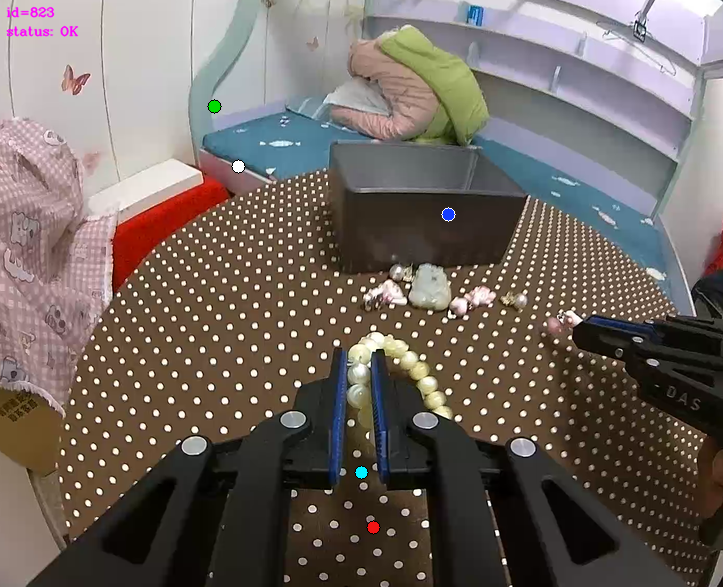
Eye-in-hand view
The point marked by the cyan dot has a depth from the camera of one hundred thirty-five millimetres.
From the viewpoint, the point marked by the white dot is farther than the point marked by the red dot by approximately nine hundred thirty-six millimetres.
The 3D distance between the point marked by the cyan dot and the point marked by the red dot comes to twenty-nine millimetres.
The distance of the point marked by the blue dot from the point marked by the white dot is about one thousand sixty-nine millimetres.
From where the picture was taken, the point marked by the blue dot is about two hundred eleven millimetres away.
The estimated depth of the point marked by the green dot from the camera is one thousand one hundred forty-five millimetres.
